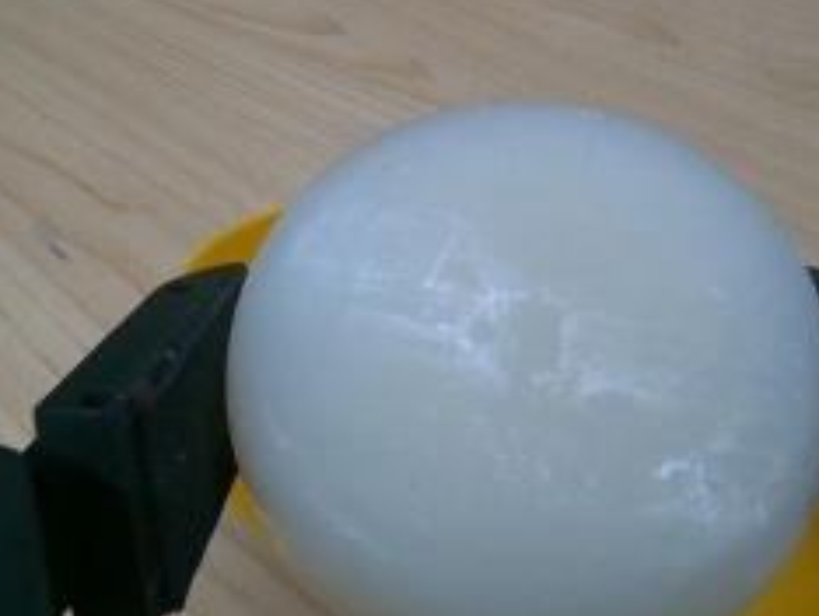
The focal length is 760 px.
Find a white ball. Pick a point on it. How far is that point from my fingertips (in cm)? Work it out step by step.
Where the fingertips would meet: pixel (510, 331), depth: about 11.2 cm
White ball: pixel (530, 348), depth: about 7.5 cm
Forward = object depth - fingertip depth = 7.5 - 11.2 = -3.7 cm
Right of the fingertips: about -0.1 cm
Down from the fingertips: about 0.0 cm
Straight-line distance = sqrt(forward^2 + right^2 + down^2) = sqrt((-3.7)^2 + (-0.1)^2 + 0.0^2) = 3.7 cm
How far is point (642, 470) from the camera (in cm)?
7.1
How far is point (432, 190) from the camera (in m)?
0.08
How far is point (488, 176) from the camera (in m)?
0.08
